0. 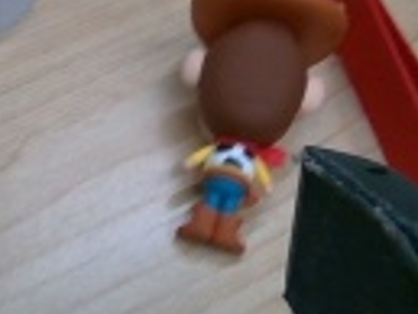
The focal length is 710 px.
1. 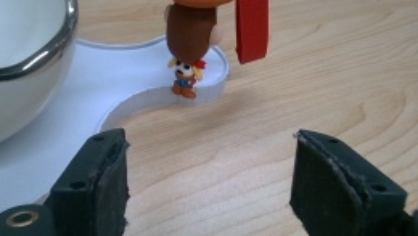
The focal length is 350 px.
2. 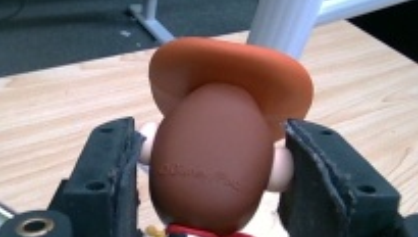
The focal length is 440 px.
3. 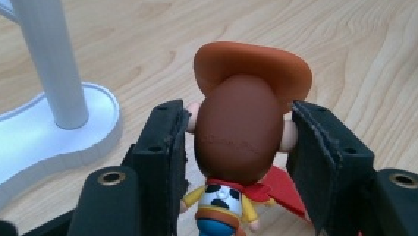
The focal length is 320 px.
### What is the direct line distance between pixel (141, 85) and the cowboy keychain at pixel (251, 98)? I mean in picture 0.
1.5 inches

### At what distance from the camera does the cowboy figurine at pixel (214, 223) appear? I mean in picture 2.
3.5 inches

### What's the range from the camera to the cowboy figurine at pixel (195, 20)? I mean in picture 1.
6.9 inches

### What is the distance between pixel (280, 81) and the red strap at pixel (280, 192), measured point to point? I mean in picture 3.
3.8 inches

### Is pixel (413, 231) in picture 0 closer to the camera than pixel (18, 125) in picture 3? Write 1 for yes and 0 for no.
1

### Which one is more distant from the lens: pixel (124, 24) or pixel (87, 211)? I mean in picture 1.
pixel (124, 24)

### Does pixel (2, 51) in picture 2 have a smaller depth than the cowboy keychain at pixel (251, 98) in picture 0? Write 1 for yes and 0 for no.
0

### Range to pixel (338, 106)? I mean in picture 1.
10.5 inches

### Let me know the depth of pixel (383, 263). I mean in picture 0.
3.4 inches

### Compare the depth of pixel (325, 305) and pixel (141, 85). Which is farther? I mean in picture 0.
pixel (141, 85)

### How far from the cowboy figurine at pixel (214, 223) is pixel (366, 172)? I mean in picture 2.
1.2 inches

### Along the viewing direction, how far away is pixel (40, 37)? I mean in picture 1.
7.2 inches

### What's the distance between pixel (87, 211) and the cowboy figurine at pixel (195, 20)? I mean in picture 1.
5.0 inches

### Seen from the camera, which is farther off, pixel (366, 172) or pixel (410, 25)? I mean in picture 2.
pixel (410, 25)

